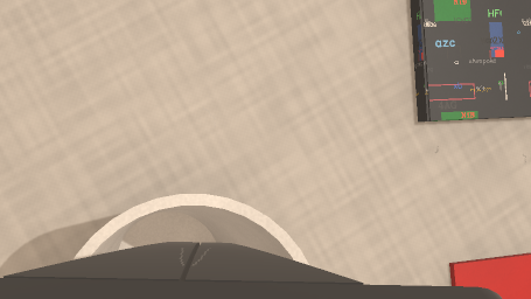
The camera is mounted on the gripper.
how far is point <362, 55> in front of gripper along the direction its pointing
Tell me briefly.
About 12.9 cm along the axis.
What left-right shift would put the TCP in line with point <385, 235>? Tell me briefly.
7.5 cm to the right, more or less.
Determine the lateral and vertical displacement of the end effector required to align it with point <362, 55> in the gripper's own frame. Reply in plain English.
6.4 cm to the right and 4.2 cm up, then it's aligned.
Could you tell me how far to the left or right point <410, 241> is from the fingers? Tell me briefly.
Probably 8.6 cm to the right.
